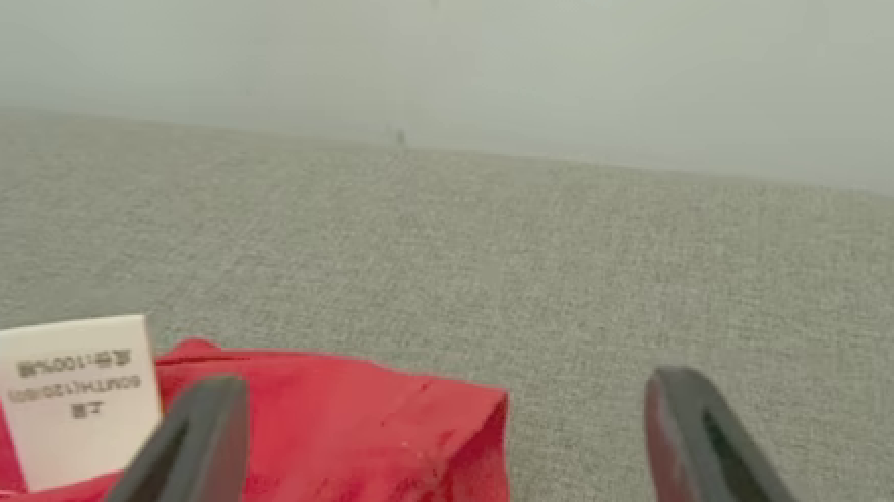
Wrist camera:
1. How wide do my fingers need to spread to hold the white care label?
2.5 cm
